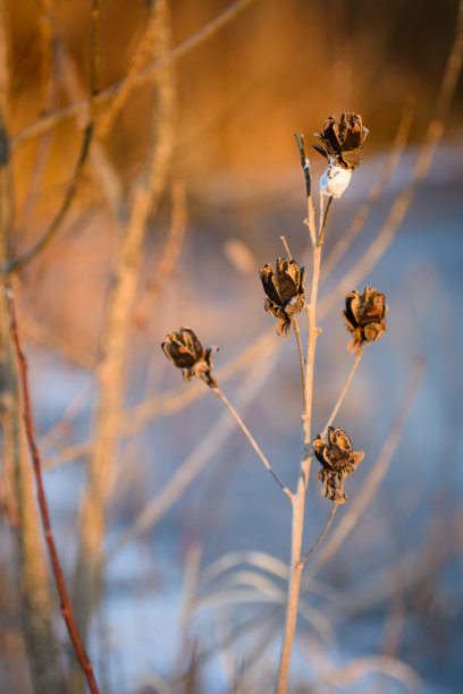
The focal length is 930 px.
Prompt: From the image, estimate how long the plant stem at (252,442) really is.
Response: 4.5 cm

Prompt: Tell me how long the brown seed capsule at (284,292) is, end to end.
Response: 2.2 cm

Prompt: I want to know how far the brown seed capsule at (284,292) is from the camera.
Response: 26.6 cm

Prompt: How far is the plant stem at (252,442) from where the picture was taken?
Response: 28.1 cm

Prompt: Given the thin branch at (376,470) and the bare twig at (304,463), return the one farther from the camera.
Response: the thin branch

